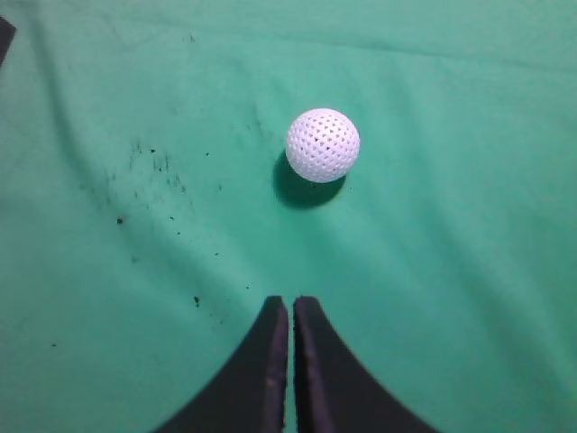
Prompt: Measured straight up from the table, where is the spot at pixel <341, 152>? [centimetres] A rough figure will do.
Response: 3

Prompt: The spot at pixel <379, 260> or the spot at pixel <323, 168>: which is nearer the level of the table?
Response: spot at pixel <379, 260>

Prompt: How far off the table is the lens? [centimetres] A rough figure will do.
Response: 26

